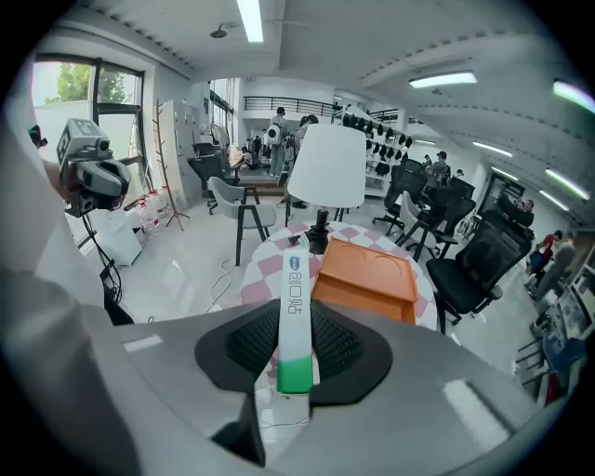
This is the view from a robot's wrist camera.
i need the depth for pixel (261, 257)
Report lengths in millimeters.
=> Close to 429mm.
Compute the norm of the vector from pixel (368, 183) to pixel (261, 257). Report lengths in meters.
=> Around 4.300m, point to point.
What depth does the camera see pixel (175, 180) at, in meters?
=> It's about 1.866m away.
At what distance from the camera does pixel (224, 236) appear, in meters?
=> 1.632m, roughly.
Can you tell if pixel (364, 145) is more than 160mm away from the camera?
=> Yes.
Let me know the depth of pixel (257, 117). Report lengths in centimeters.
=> About 405.0cm.
